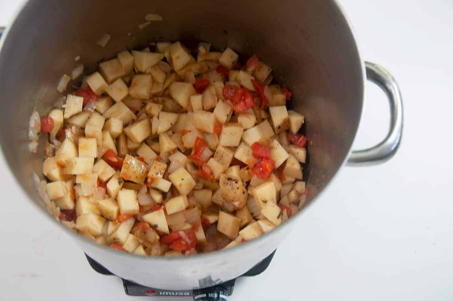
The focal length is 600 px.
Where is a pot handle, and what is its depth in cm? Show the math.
Pixel: (395, 120)
Edges: (376, 163), (389, 72)
Size in the image = √((389 − 376)² + (163 − 72)²) = 92 px
Actual size ≈ 5.7 cm
Distance = focal length × actual size ÷ size in the image = 600 × 5.7 ÷ 92 = 37.2 cm
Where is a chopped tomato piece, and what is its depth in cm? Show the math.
Pixel: (260, 92)
Edges: (255, 80), (265, 104)
Size in the image = √((265 − 255)² + (104 − 80)²) = 26 px
Actual size ≈ 2.2 cm
Distance = focal length × actual size ÷ size in the image = 600 × 2.2 ÷ 26 = 50.8 cm
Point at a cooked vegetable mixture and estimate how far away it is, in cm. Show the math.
Pixel: (173, 153)
Edges: (35, 146), (304, 148)
Size in the image = √((304 − 35)² + (148 − 146)²) = 269 px
Actual size ≈ 21.2 cm
Distance = focal length × actual size ÷ size in the image = 600 × 21.2 ÷ 269 = 47.3 cm
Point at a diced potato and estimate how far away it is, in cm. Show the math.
Pixel: (146, 60)
Edges: (133, 62), (163, 57)
Size in the image = √((163 − 133)² + (62 − 57)²) = 30 px
Actual size ≈ 2.5 cm
Distance = focal length × actual size ÷ size in the image = 600 × 2.5 ÷ 30 = 50.0 cm
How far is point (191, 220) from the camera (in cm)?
45.2
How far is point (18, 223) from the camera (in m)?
0.454
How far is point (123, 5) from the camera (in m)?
0.459
